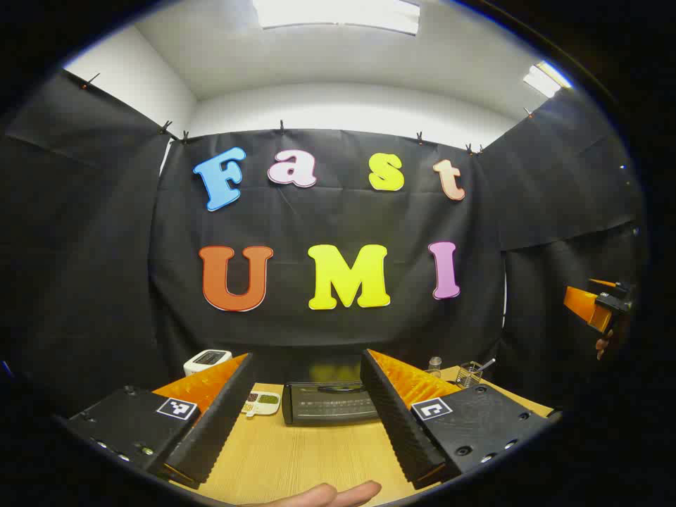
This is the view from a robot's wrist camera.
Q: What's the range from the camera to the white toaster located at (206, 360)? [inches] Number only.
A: 21.9
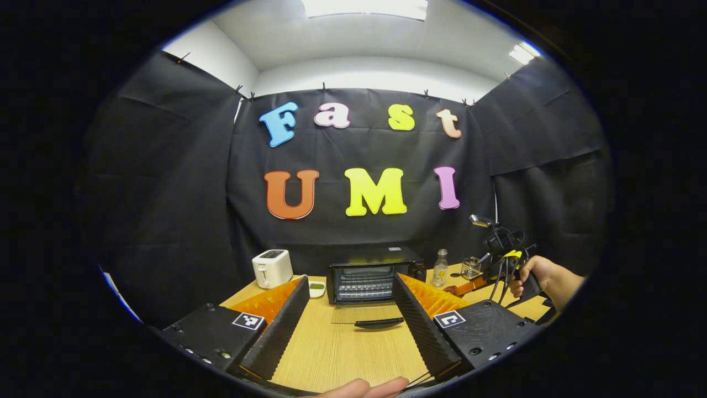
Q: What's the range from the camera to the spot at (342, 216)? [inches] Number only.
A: 35.9
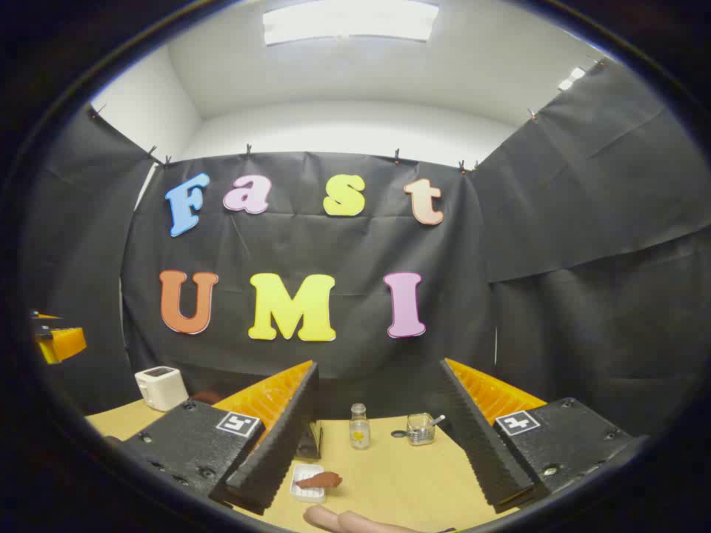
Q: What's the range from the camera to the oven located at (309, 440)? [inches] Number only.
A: 16.7
